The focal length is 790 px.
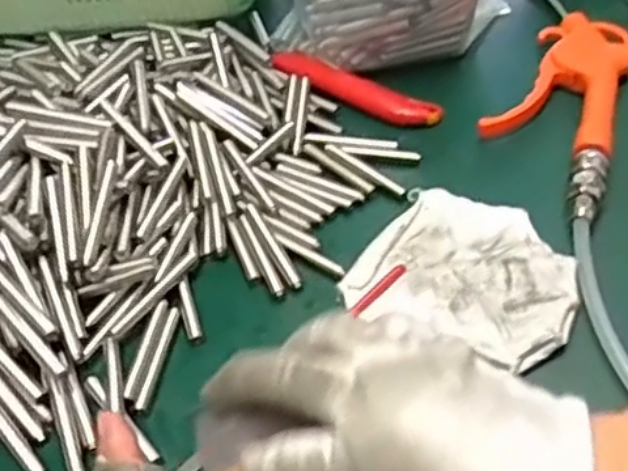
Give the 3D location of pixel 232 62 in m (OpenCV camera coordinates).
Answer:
(-0.051, -0.115, 0.544)

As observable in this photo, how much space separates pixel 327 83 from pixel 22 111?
181mm

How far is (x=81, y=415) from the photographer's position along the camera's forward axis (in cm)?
39.1

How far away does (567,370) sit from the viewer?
1.233ft

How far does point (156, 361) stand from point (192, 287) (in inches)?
1.98

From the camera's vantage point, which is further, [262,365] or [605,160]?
[605,160]

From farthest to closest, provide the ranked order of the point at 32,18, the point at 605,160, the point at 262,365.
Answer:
1. the point at 32,18
2. the point at 605,160
3. the point at 262,365

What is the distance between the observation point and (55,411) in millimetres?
391

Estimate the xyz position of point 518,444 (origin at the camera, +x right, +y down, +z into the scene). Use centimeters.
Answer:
(6.6, 6.7, 24.6)

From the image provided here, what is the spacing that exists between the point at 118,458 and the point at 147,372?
0.105 metres

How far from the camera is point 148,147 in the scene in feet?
1.530

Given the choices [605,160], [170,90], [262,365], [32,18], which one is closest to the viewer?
[262,365]

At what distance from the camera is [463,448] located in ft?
0.794

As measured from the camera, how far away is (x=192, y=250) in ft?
1.469

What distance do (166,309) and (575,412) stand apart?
0.753 feet

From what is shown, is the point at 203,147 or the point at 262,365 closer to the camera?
the point at 262,365

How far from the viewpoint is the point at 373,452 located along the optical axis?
244 millimetres

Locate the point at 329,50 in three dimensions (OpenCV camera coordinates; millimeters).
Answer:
(12, -122, 532)

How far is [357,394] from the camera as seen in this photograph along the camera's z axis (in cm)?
26.2

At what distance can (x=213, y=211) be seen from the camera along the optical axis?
18.13 inches

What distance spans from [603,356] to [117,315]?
0.244 m

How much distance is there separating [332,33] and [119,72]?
5.22 inches

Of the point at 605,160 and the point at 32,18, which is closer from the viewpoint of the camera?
the point at 605,160
